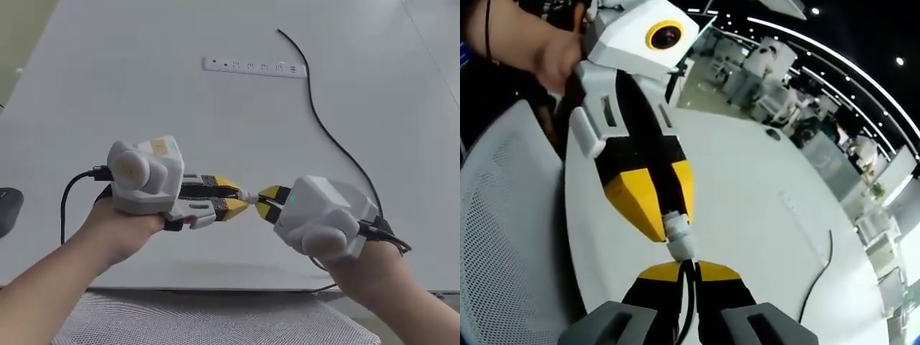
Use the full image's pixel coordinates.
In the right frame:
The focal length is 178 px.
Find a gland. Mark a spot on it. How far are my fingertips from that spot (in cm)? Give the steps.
Where the fingertips would meet: at (688, 256), depth: about 12.5 cm
Gland: at (677, 231), depth: about 10.8 cm
Forward = object depth - fingertip depth = 10.8 - 12.5 = -1.7 cm
Right of the fingertips: about -0.8 cm
Down from the fingertips: about -2.7 cm
Straight-line distance = sqrt(forward^2 + right^2 + down^2) = sqrt((-1.7)^2 + (-0.8)^2 + (-2.7)^2) = 3.3 cm
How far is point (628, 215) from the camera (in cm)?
10.2
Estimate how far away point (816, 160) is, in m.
0.888
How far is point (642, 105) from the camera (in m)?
0.128
